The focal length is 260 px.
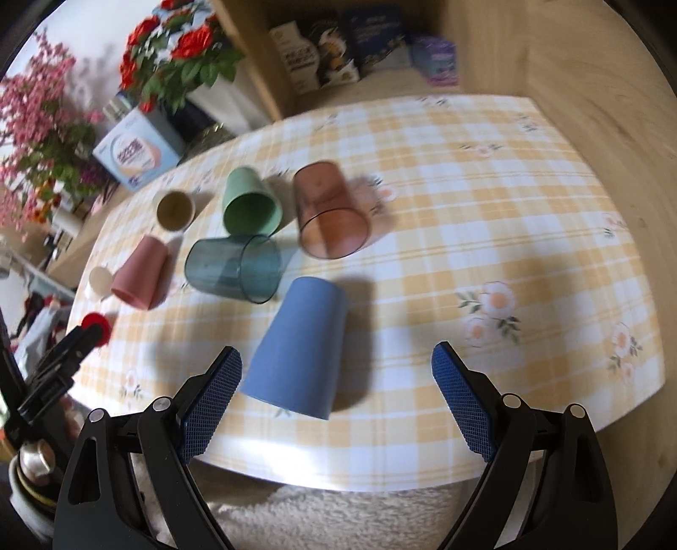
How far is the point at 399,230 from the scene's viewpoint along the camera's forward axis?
269mm

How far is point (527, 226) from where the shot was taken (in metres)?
0.23

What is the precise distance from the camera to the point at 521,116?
31.3 cm

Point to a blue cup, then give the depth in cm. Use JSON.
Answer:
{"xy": [301, 349], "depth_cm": 17.9}

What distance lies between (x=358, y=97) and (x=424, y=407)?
60.7 cm

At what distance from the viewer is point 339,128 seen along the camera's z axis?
1.303 feet

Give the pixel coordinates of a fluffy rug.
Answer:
[339, 521]

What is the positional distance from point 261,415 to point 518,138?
509 mm

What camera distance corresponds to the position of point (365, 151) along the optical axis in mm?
347

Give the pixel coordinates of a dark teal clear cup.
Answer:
[235,271]

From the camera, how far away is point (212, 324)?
0.924 feet

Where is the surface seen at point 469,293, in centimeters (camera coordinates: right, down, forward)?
(12.5, 1.1, 21.8)

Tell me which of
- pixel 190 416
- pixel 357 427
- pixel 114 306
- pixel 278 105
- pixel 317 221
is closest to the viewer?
pixel 190 416

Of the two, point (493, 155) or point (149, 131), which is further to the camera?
point (149, 131)

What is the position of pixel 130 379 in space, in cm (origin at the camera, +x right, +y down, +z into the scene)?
(-30.4, 14.7, 28.3)

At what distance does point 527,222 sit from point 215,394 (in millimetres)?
319

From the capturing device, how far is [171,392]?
255mm

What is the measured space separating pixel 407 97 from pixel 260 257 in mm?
423

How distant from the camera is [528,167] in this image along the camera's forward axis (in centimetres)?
26.2

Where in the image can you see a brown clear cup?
(330,212)

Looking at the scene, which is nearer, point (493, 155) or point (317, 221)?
point (317, 221)

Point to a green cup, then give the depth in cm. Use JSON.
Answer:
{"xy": [250, 201], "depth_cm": 34.2}
